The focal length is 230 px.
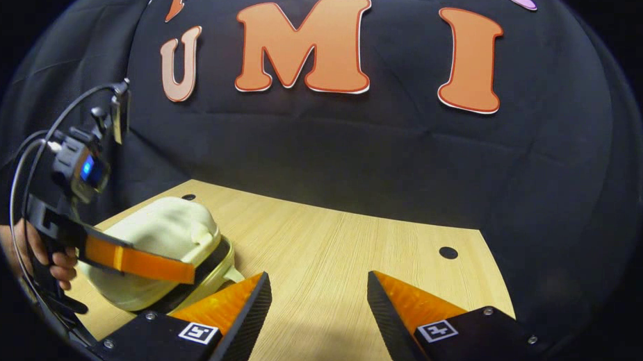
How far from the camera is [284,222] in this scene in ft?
1.96

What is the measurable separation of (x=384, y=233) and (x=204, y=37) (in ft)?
2.78

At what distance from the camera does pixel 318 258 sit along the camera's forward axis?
46.8cm

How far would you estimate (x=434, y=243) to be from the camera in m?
0.51

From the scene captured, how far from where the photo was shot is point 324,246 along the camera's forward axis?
510 millimetres

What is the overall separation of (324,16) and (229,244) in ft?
2.00

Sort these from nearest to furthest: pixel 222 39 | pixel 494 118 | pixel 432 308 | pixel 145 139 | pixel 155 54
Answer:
pixel 432 308 → pixel 494 118 → pixel 222 39 → pixel 155 54 → pixel 145 139

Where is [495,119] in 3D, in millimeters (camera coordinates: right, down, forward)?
(409, -163, 384)

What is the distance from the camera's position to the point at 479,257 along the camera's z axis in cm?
44.0

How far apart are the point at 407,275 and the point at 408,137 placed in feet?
1.15

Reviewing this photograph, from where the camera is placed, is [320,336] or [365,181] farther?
[365,181]

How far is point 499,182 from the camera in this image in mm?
449

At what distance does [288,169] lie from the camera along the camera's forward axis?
62.8cm

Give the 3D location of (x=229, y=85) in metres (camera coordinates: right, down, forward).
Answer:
(-0.255, -0.302, 0.534)

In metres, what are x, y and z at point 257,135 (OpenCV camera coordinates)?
(-0.178, -0.143, 0.594)

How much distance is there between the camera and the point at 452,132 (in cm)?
44.0

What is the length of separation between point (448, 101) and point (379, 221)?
0.41 metres

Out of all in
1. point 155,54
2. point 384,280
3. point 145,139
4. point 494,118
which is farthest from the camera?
point 145,139

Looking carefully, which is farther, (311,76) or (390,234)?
(390,234)

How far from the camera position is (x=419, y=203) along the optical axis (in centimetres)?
56.4

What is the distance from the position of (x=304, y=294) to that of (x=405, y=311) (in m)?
0.33

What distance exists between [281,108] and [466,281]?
64.9 centimetres
